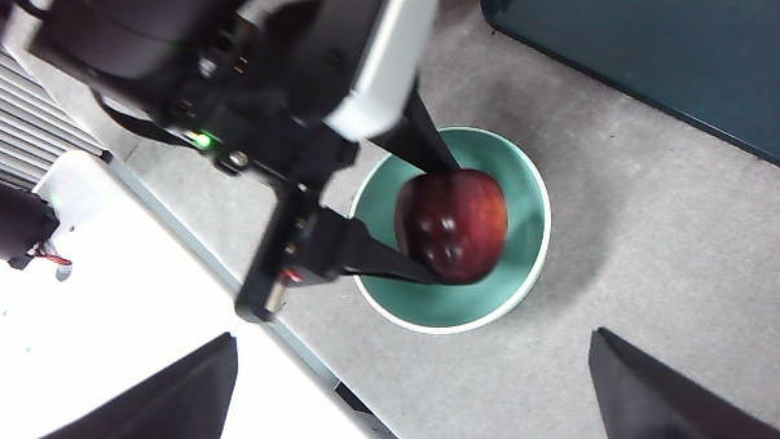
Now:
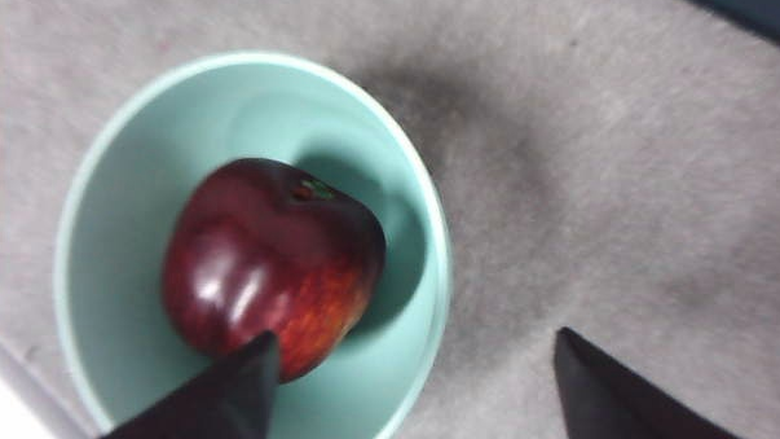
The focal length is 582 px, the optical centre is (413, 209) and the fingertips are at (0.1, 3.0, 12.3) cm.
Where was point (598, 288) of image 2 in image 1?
[625, 260]
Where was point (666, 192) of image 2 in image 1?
[662, 209]
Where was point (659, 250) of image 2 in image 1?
[658, 239]
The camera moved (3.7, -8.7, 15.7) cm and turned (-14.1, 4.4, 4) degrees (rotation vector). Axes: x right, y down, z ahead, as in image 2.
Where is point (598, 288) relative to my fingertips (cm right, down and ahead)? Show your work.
Match in image 1: (625, 260)
Lens distortion: small
Corrected for the turn = (625, 260) rotated by (14.1, -4.4, -4) degrees = (576, 103)
Parallax in y = 103 - 288 = -185 px
Pixels from centre = 103 - 209 = -106 px
Depth = (focal length * move down - pixels from centre * move ahead) / parallax = (582 * (-8.7) - (-106) * 15.7) / (-185) = (-5063.4 - (-1664.2)) / (-185) = -3399.2 / (-185) = 18.4 cm
Right of the camera = (x - centre x) * depth / focal length = (598 - 413) * 18.4 / 582 = 5.8 cm
Down from the camera = (y - centre y) * depth / focal length = (288 - 209) * 18.4 / 582 = 2.5 cm
Offset = (right, down, depth) - fingertips = (5.8, 2.5, 18.4) - (0.1, 3.0, 12.3) = (5.7, -0.5, 6.1) cm
If I closed now, would that point be between the fingertips? no
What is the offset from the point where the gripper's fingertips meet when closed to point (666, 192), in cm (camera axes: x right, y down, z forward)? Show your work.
Match in image 1: (662, 209)
Lens distortion: small
Corrected for the turn = (662, 209) rotated by (14.1, -4.4, -4) degrees = (612, 49)
Parallax in y = 49 - 192 = -143 px
Pixels from centre = 49 - 209 = -160 px
Depth = (focal length * move down - pixels from centre * move ahead) / parallax = (582 * (-8.7) - (-160) * 15.7) / (-143) = (-5063.4 - (-2512)) / (-143) = -2551.4 / (-143) = 17.8 cm
Right of the camera = (x - centre x) * depth / focal length = (666 - 413) * 17.8 / 582 = 7.7 cm
Down from the camera = (y - centre y) * depth / focal length = (192 - 209) * 17.8 / 582 = -0.5 cm
Offset = (right, down, depth) - fingertips = (7.7, -0.5, 17.8) - (0.1, 3.0, 12.3) = (7.6, -3.5, 5.5) cm
If I closed now, would that point be between the fingertips? no
